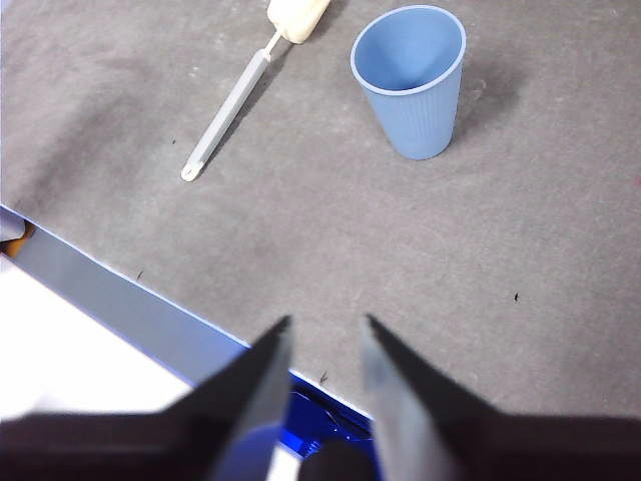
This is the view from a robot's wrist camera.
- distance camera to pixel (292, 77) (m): 0.50
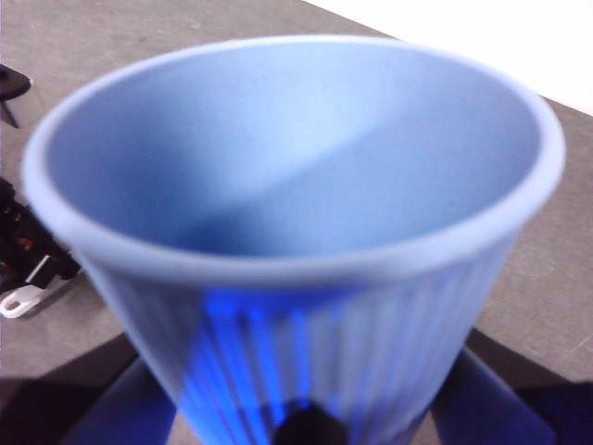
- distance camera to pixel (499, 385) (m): 0.07
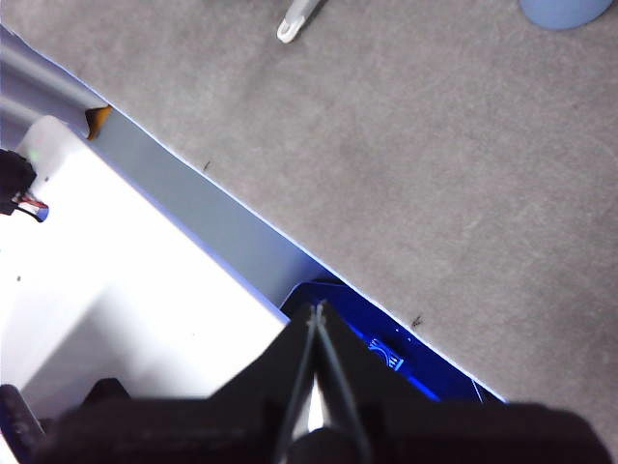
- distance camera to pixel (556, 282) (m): 0.25
